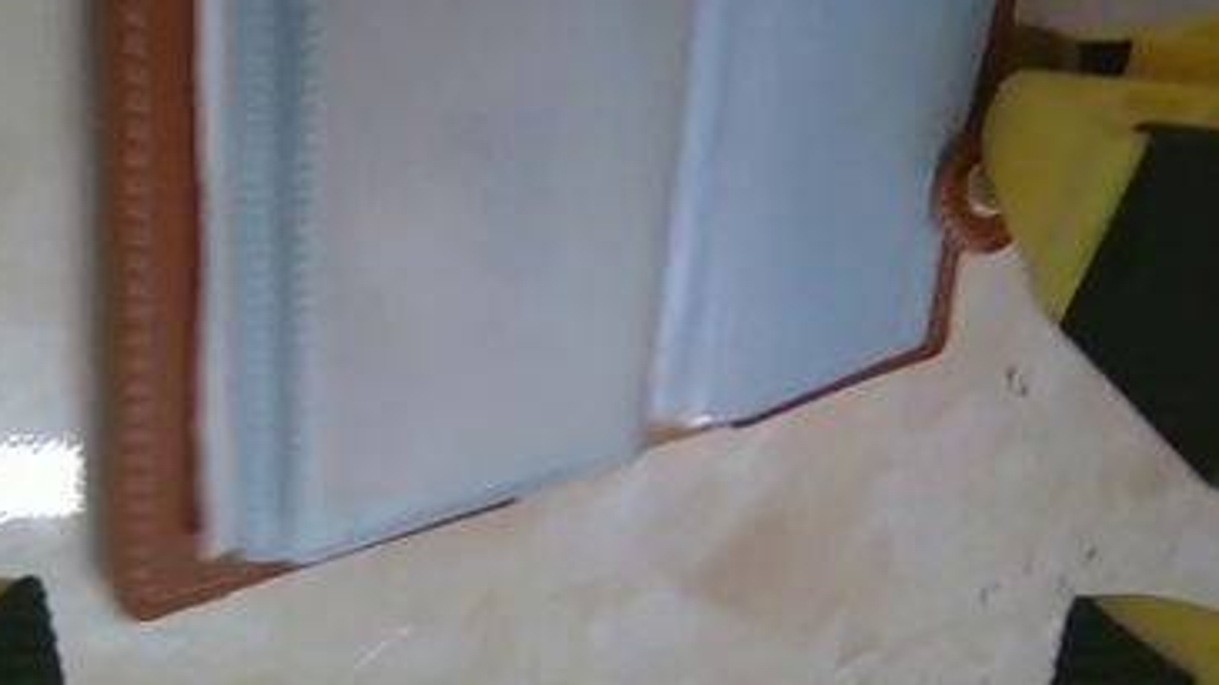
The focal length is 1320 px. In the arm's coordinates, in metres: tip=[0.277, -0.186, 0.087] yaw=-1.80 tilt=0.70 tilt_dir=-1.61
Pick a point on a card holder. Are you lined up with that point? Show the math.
Card holder: at (135, 195)
Spot straight below the gripper: (148, 319)
Offset right in the picture ≈ 0.000 m
Offset up in the picture ≈ 0.014 m
Picture right, in the arm's axes = (cos(yaw), sin(yaw)) = (cos(-1.80), sin(-1.80)) = (-0.227, -0.974)
Picture up, in the arm's axes = (-sin(yaw), cos(yaw)) = (0.974, -0.227)
Move = offset right × picture right + offset up × picture up = 0.000 × (-0.227, -0.974) + 0.014 × (0.974, -0.227) = (0.014, -0.003) m
New position = tip + move = (0.277, -0.186) + (0.014, -0.003) = (0.291, -0.189) m
Length of the move = √(0.014² + (-0.003)²) = 0.014 m
Lined up (within 0.02 m)? 0.014 < 0.02, so yes
